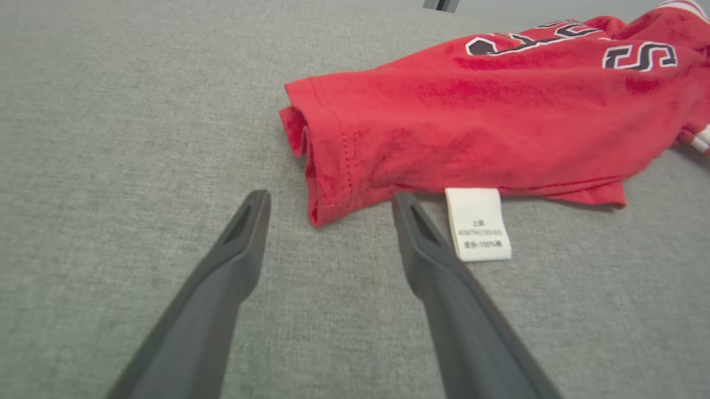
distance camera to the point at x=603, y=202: 16.7 cm
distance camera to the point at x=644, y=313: 14.0 cm
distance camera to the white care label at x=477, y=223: 14.3 cm
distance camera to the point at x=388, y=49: 24.6 cm
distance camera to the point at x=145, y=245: 11.8 cm
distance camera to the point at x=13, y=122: 14.0 cm
